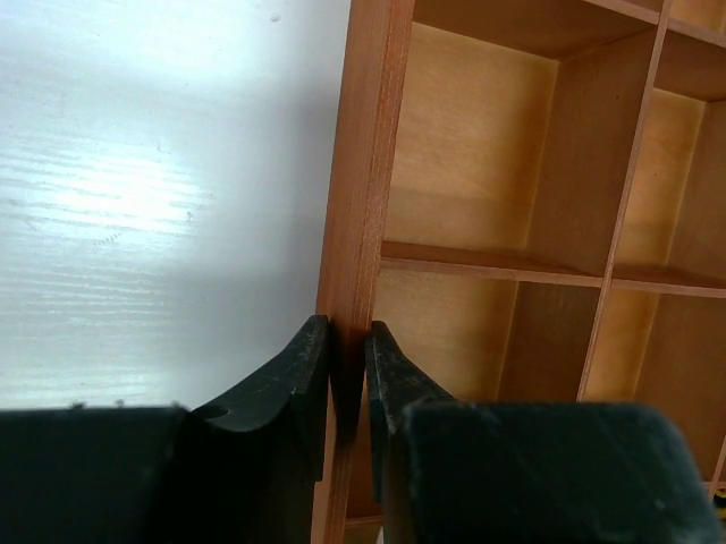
What is the distance between the camera and the surface at x=420, y=70? Reply in plain English. -> It's roughly 15.5 cm from the lens.
How far back from the lens is the surface at x=81, y=224? Reply in plain English. -> Estimated at 14.0 cm.
What is the direct line distance between the surface at x=420, y=70 and the surface at x=345, y=354? Reply in plain English. -> Close to 10.3 cm.
If I'm looking through this camera, how far away is the surface at x=44, y=172? Reply in plain English. -> Looks like 13.3 cm.
Report the depth value at the surface at x=175, y=66. Reply in plain English. -> About 13.7 cm.
Measure how far the surface at x=81, y=224 and the surface at x=336, y=296 are from each other. Reply in plain English. -> About 8.5 cm, straight-line.
